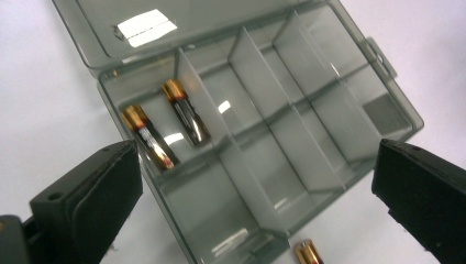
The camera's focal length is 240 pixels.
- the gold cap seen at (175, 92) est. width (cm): 1.3
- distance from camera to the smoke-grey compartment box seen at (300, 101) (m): 0.199
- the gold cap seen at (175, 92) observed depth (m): 0.164
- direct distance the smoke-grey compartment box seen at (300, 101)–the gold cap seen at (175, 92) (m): 0.102
